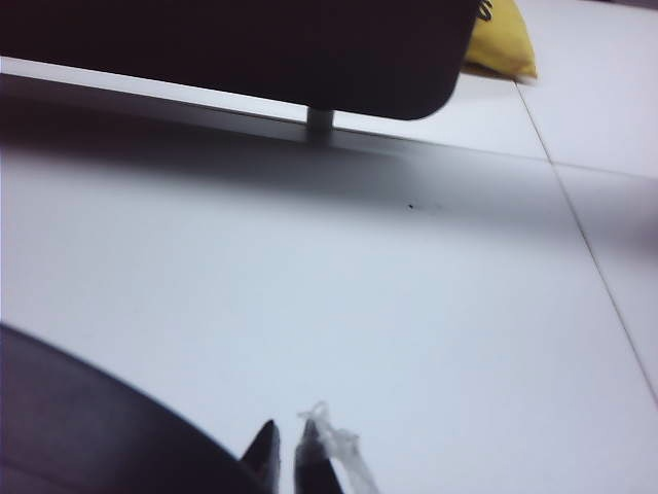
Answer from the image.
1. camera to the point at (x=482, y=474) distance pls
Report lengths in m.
About 0.193 metres.
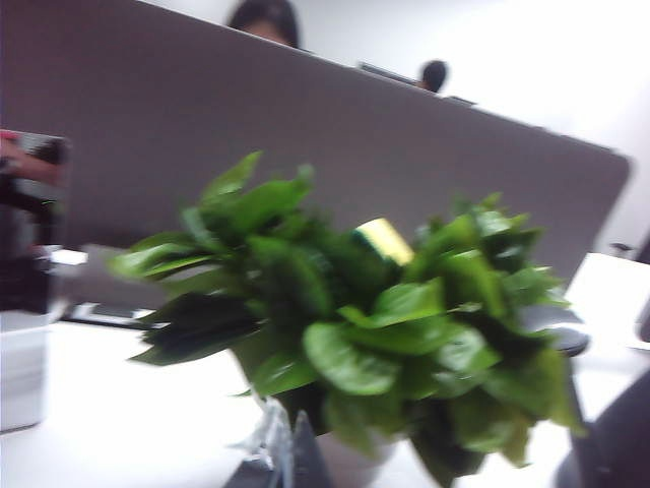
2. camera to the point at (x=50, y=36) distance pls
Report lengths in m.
About 0.531 metres.
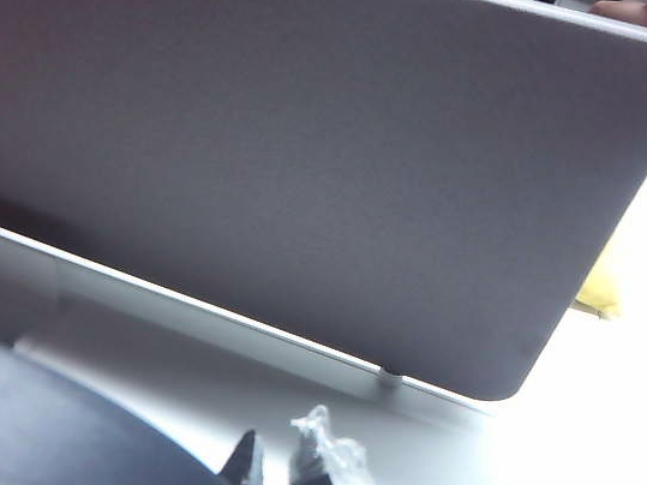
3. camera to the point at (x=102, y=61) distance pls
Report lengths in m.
About 0.385 metres.
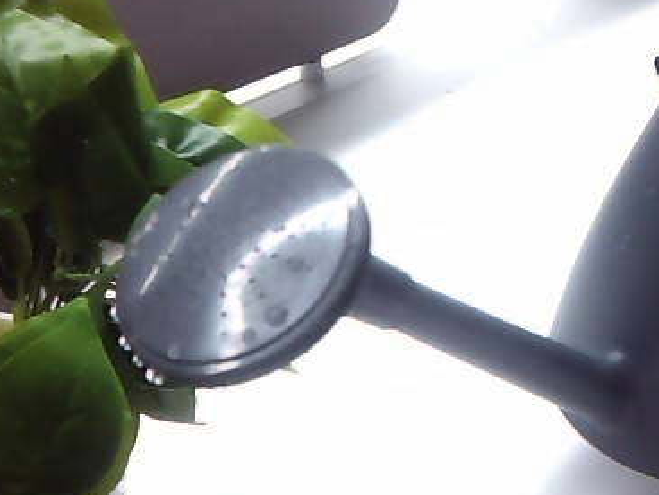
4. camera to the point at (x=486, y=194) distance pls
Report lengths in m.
About 0.624 metres.
